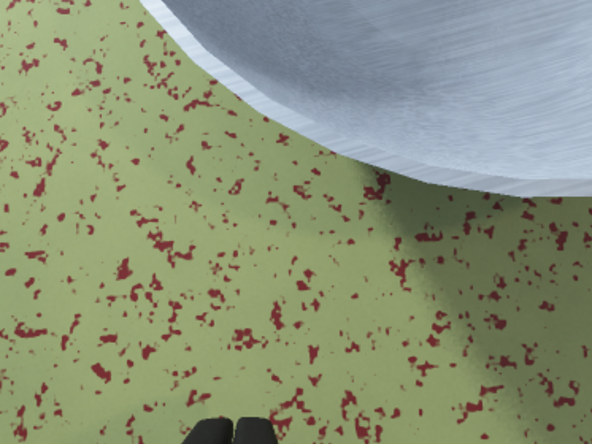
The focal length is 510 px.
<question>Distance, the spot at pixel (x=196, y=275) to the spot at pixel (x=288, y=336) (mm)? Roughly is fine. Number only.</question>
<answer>28</answer>
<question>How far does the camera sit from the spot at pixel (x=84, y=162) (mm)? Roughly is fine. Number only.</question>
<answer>136</answer>
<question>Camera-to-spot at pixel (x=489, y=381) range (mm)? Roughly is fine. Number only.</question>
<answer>119</answer>
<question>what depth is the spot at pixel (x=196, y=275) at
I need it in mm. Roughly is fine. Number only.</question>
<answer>128</answer>
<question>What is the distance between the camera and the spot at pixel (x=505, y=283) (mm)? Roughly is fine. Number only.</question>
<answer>124</answer>
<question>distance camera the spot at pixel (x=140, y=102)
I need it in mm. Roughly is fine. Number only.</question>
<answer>139</answer>
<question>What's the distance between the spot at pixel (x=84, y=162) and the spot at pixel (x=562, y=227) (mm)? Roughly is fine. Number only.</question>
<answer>125</answer>
